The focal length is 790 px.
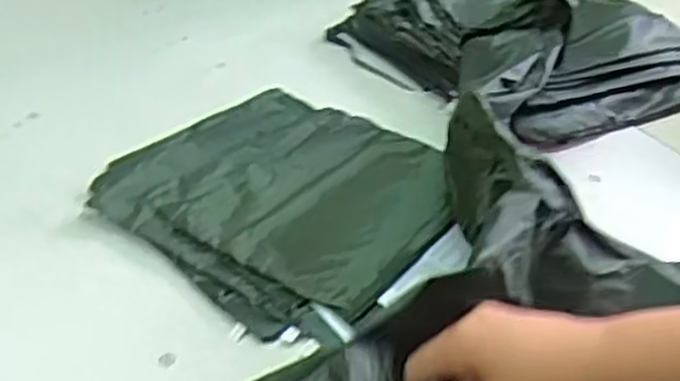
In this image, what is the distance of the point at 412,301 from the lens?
1.600ft

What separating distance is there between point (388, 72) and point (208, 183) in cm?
31.4

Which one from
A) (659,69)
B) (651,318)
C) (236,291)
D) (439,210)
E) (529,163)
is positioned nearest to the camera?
(651,318)

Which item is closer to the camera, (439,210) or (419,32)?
(439,210)

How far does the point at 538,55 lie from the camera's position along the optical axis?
896 mm

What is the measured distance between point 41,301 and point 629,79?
29.62 inches

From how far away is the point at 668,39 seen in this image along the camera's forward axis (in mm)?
1118

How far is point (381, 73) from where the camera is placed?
103.8cm

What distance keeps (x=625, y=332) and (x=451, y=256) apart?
31.2cm

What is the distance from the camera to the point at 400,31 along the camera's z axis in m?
1.051

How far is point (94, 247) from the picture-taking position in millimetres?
754

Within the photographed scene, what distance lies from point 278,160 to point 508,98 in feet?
0.824

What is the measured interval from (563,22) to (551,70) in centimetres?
7.8

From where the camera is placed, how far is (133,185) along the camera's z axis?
2.645 ft

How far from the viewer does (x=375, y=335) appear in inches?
18.95

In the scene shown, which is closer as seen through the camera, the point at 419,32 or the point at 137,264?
the point at 137,264

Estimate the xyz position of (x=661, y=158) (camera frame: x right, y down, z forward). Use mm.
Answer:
(378, -37, 926)

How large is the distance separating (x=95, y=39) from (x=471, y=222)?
749mm

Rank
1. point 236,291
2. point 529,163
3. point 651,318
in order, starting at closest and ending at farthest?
point 651,318
point 529,163
point 236,291

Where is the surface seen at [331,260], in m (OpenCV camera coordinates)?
(-0.008, 0.064, 0.718)

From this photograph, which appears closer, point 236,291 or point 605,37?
point 236,291

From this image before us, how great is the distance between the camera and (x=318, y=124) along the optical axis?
0.907 metres

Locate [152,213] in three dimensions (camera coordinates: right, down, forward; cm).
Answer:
(-18.5, 2.2, 77.7)
